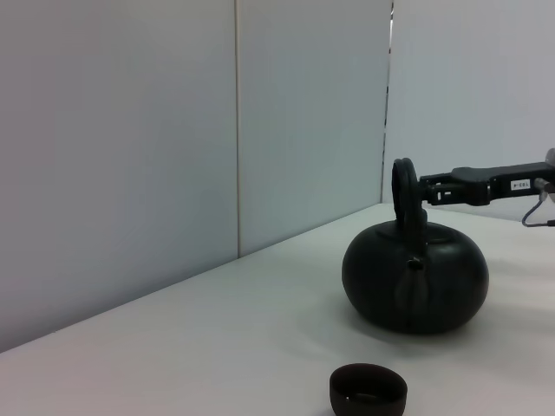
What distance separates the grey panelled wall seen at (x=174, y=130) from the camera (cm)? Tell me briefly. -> Roughly 57.6 cm.
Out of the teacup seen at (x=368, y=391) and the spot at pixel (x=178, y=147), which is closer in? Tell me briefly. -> It's the teacup seen at (x=368, y=391).
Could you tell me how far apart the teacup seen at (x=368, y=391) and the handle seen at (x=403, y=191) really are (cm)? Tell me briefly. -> About 17.4 cm, straight-line.
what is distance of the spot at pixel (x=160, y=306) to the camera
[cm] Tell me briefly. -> Somewhere near 54.7 cm.
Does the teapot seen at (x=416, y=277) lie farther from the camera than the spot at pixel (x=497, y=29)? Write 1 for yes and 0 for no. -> 0
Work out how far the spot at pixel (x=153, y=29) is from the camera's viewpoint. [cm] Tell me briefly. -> The spot at pixel (x=153, y=29) sits about 53.5 cm away.
